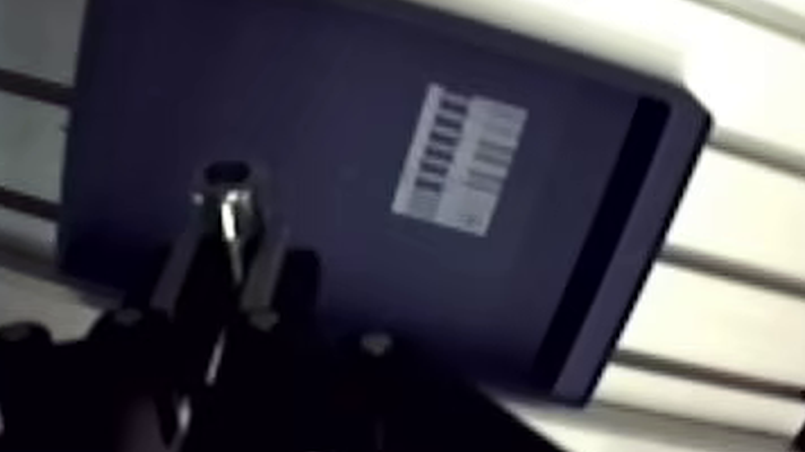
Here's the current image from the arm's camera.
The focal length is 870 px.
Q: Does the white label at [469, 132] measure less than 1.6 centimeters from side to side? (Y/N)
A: N
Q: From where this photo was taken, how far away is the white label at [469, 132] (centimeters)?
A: 30.4 centimeters, roughly.
